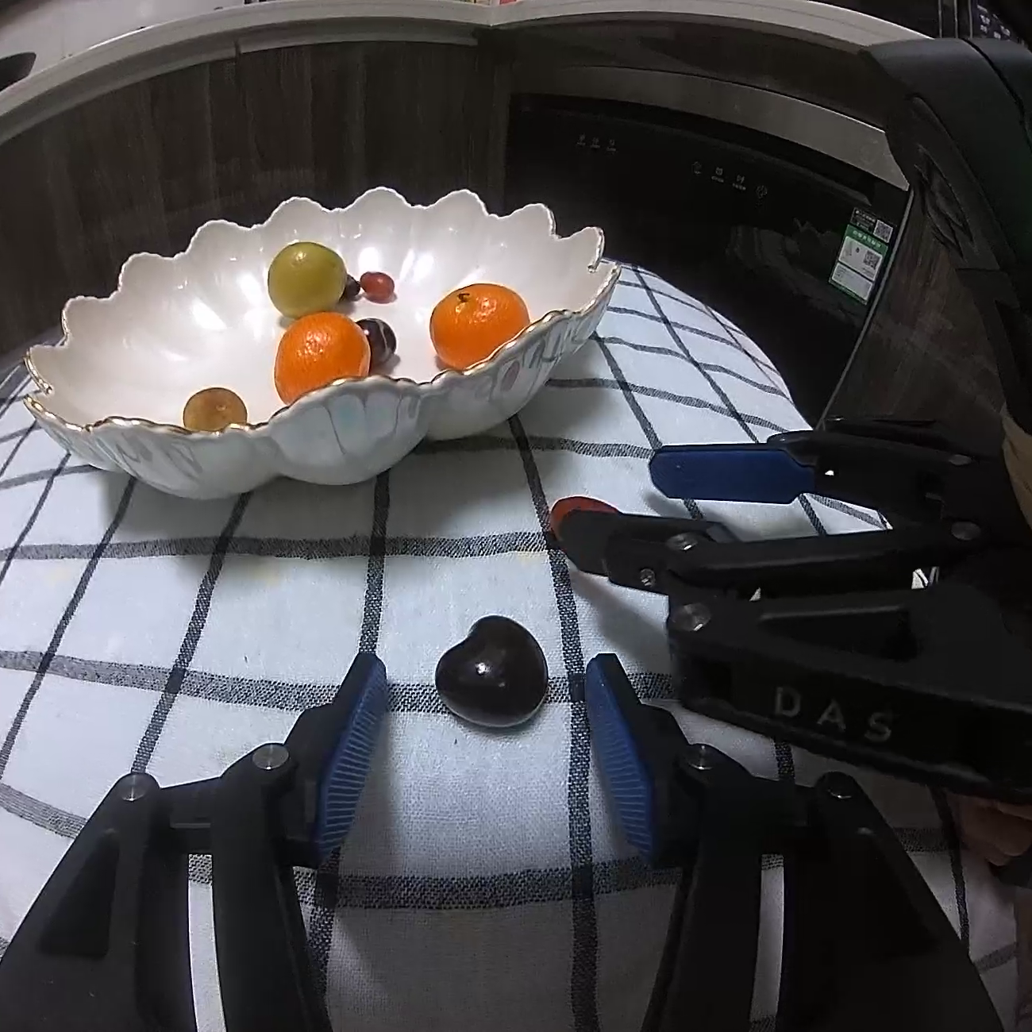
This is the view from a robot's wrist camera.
> If someone said the green fruit at (307, 274) is nearer the camera than the dark cherry at (492, 679), would they be wrong or right?
Wrong
> As the camera sees it, on which side, right or left, is the dark cherry at (492, 679) free to be touched without a sideways swipe also catching the green fruit at (307, 274)?
Right
> A robot must accept the correct claim about distance to the camera. Which does it accept: the green fruit at (307, 274) is nearer or the dark cherry at (492, 679) is nearer?
The dark cherry is nearer
> Tap the green fruit at (307, 274) on its side farthest from the dark cherry at (492, 679). Does it scoot left or right as the camera sees it?
Right
